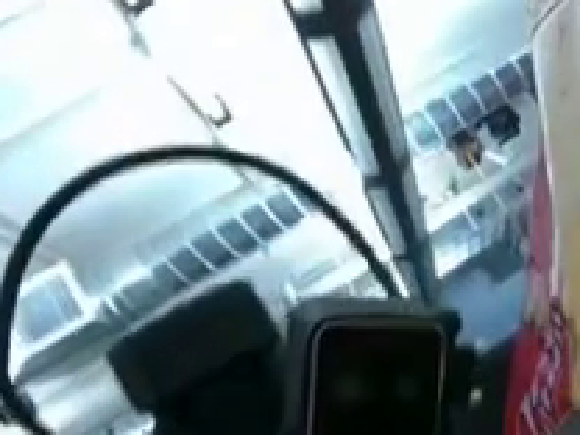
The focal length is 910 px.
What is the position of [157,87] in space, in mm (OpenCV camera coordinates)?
(-455, -471, 3616)

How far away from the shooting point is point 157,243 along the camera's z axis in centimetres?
438.2

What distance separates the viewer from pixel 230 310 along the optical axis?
1.127 feet

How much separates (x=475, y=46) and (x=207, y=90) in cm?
135.8

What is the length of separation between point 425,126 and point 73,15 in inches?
81.76

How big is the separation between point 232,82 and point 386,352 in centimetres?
352.2

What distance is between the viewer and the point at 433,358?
0.286m

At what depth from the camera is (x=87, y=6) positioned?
3.148 m

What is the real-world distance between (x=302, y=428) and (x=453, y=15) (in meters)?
3.961

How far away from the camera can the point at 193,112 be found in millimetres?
3830

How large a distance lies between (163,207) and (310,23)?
212.1cm

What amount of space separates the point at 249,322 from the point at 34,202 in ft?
12.086

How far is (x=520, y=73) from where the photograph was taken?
4.623m

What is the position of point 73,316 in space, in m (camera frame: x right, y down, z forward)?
(-0.905, 0.446, 4.295)

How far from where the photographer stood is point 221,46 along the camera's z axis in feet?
11.620

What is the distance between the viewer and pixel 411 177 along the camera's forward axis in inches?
136.53

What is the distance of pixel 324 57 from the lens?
2.422 metres

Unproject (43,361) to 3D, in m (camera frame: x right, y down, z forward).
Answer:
(-1.060, 0.655, 4.402)
